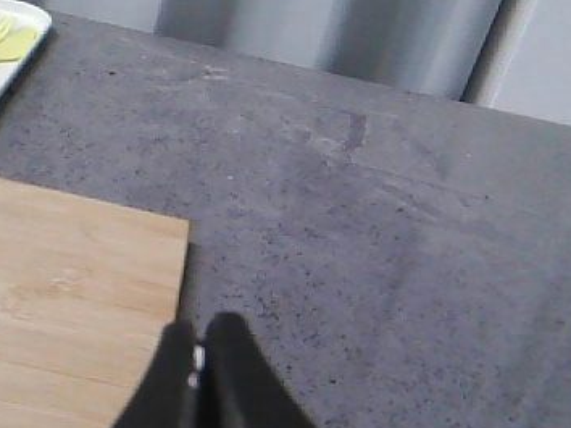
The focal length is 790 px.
* **depth reading for the spot at (421, 36):** 76 centimetres
* **depth reading for the spot at (229, 12):** 75 centimetres
* **depth reading for the spot at (205, 244):** 44 centimetres
* **depth reading for the spot at (383, 160):** 61 centimetres
* **depth reading for the spot at (545, 293):** 50 centimetres
* **depth reading for the spot at (189, 92):** 62 centimetres
* **dist the spot at (49, 267) to the spot at (421, 36):** 50 centimetres
